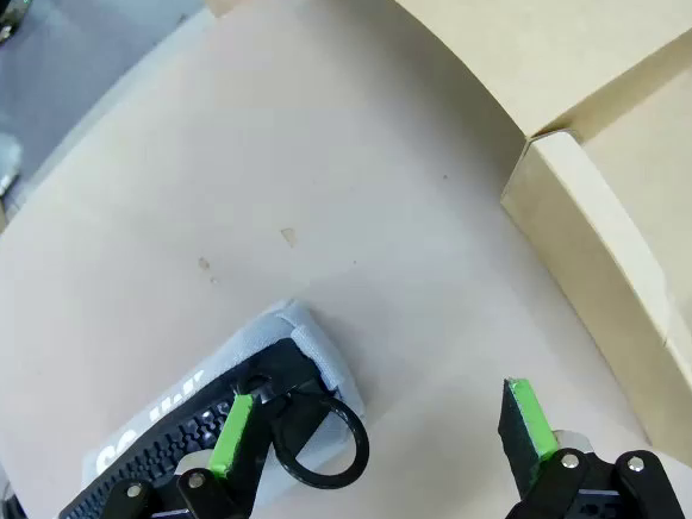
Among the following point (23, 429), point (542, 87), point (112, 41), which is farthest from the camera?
point (112, 41)

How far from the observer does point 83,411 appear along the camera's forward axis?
0.899 ft

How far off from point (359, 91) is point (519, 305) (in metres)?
0.168

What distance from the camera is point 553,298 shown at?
22.6 centimetres

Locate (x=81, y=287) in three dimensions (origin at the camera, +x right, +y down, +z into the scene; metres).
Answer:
(-0.204, 0.021, 0.290)

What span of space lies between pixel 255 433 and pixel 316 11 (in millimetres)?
292

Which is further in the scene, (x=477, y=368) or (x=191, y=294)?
(x=191, y=294)

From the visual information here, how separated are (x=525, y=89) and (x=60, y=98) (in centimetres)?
195.5

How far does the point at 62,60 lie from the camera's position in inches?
59.87

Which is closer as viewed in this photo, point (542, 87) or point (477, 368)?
point (542, 87)

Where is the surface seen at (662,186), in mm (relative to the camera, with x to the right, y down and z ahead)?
(201, -48, 219)

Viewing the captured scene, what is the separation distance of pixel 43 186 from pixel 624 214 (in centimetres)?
42.0

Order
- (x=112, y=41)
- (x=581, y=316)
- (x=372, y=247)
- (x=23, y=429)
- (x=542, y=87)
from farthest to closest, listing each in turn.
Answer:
(x=112, y=41), (x=23, y=429), (x=372, y=247), (x=581, y=316), (x=542, y=87)

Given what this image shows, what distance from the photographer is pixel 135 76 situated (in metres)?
1.368

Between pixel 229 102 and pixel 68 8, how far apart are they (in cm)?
220.4

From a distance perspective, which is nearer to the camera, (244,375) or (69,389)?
(244,375)

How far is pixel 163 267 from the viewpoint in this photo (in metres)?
0.277

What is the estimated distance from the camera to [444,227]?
24.5cm

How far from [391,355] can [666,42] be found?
23.0cm

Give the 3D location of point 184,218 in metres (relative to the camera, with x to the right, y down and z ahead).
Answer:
(-0.110, -0.028, 0.279)

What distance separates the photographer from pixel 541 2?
168 mm

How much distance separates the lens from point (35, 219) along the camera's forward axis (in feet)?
1.024

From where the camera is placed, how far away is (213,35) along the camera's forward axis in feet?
0.995
